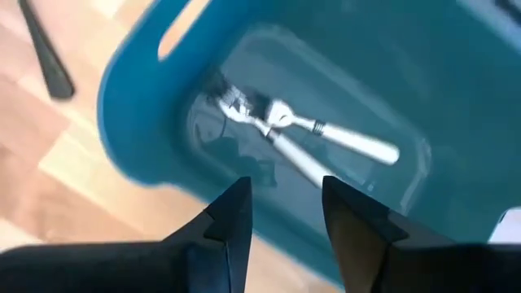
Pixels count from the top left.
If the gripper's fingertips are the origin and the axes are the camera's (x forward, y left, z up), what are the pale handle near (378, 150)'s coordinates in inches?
6.1, -4.2, 0.6

